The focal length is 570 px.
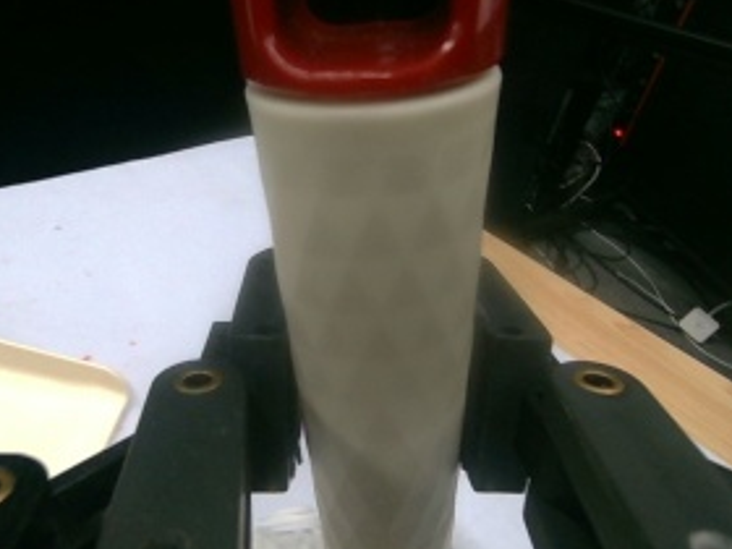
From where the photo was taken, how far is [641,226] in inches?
73.74

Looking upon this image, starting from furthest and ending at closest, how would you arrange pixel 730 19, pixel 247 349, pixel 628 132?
pixel 628 132, pixel 730 19, pixel 247 349

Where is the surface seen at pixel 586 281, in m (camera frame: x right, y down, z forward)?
(0.630, 0.019, 1.690)

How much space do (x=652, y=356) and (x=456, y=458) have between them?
347 millimetres

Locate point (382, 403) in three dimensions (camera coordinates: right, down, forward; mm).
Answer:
(2, 16, 71)

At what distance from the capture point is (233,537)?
0.05 meters

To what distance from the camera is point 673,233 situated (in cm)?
176.0

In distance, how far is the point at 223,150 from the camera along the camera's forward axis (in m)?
0.49

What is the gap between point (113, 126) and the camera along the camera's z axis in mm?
948

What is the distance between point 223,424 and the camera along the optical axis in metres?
0.06

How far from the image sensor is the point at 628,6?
66.78 inches

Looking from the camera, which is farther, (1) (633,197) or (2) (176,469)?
(1) (633,197)

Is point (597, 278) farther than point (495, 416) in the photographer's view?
Yes

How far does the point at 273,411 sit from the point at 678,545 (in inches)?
1.96

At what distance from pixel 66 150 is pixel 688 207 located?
1.62 metres

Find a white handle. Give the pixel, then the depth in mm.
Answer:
(372, 291), 62 mm

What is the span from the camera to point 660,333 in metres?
1.54

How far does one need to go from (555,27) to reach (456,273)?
1382 millimetres
